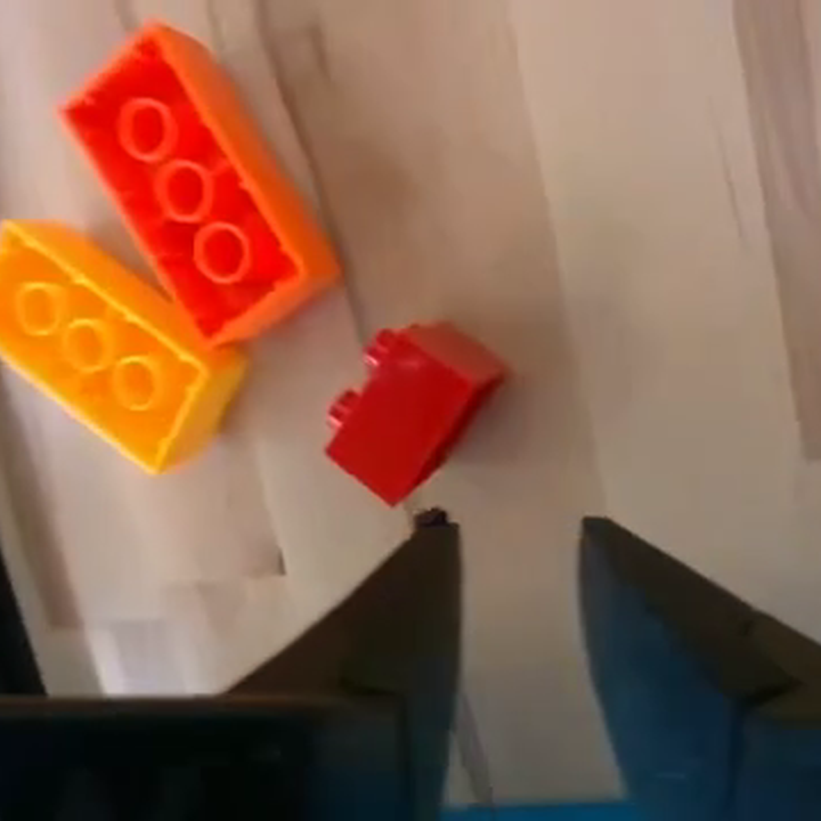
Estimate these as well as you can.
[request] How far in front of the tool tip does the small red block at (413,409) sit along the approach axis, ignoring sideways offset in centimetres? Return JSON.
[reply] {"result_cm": 4.2}
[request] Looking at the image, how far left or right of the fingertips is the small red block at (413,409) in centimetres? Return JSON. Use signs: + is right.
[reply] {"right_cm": -1.9}
